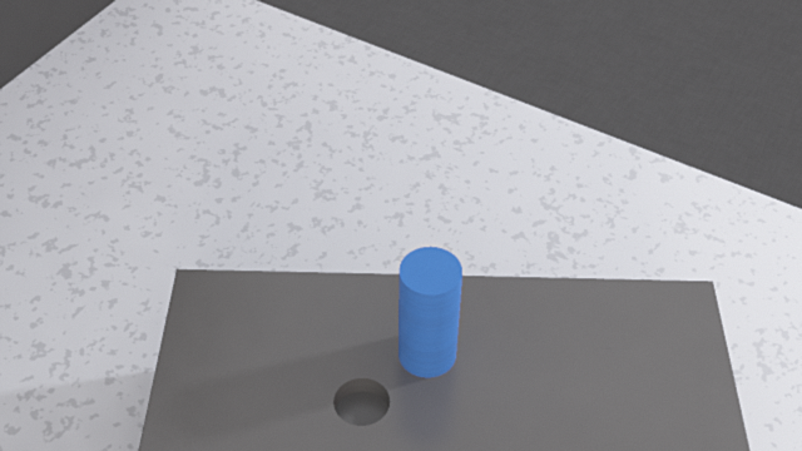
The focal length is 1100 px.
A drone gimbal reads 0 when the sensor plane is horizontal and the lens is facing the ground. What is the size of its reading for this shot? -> 43 deg
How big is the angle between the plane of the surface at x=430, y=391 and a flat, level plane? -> 0 deg
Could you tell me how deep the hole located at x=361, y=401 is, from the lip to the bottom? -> 9 mm
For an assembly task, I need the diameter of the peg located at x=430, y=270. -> 21 mm
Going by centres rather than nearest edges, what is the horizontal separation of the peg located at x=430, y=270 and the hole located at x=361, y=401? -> 32 mm
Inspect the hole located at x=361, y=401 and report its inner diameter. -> 20 mm
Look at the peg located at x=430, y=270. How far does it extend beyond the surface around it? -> 48 mm
